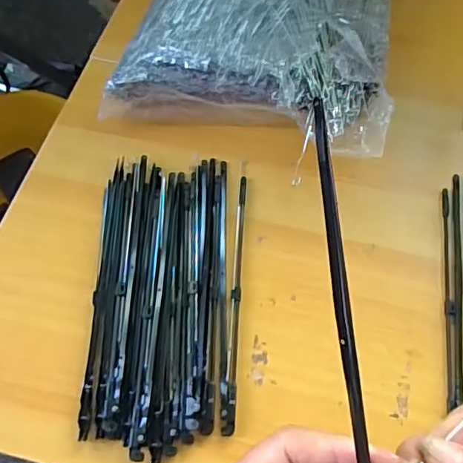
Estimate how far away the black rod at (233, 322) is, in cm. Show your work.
Endpoints: (240, 180), (227, 437)
True size ~ 17.2 cm
Size in the image = sqrt((240 - 227)**2 + (437 - 180)**2) = 257 px
Focal length ~ 520 px
Depth = focal length * true size / size in the image = 520 * 17.2 / 257 = 34.8 cm
